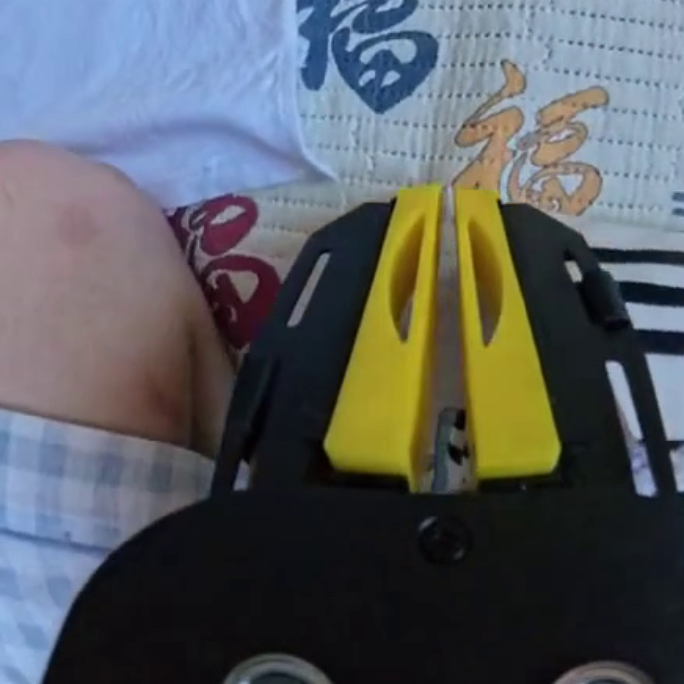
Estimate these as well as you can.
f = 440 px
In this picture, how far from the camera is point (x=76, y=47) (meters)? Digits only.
0.212
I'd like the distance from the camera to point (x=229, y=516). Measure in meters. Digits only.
0.061
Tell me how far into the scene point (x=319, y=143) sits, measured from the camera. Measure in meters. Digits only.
0.178
